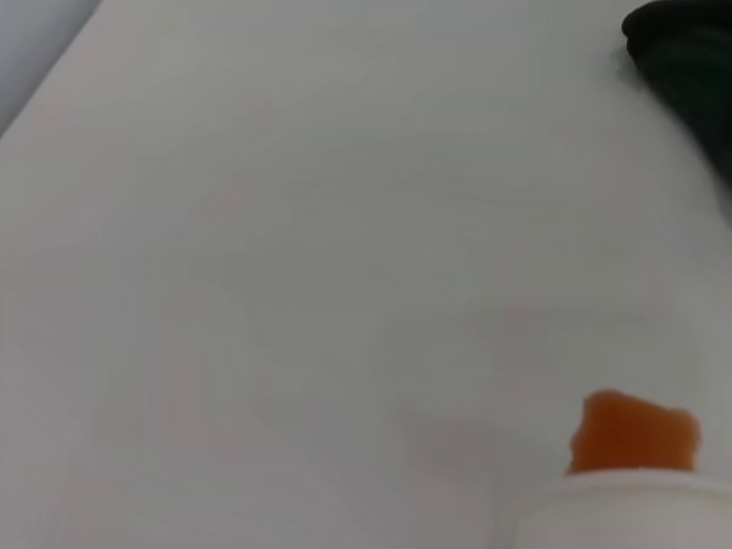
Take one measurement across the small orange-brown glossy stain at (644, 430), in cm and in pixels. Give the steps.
Physical size ~ 3.6 cm
Opposite edges: (577, 432), (700, 429)
Size in pixels = sqrt((700 - 577)**2 + (432 - 429)**2) = 123 px
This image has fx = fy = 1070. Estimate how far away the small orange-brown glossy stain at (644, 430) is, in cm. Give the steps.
Depth = focal length * physical size / size in pixels = 1070 * 3.6 / 123 = 31.3 cm
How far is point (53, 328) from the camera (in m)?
0.379
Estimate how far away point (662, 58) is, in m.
0.404
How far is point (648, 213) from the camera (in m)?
0.377
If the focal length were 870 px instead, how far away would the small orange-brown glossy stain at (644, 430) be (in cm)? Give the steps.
Depth = focal length * physical size / size in pixels = 870 * 3.6 / 123 = 25.5 cm
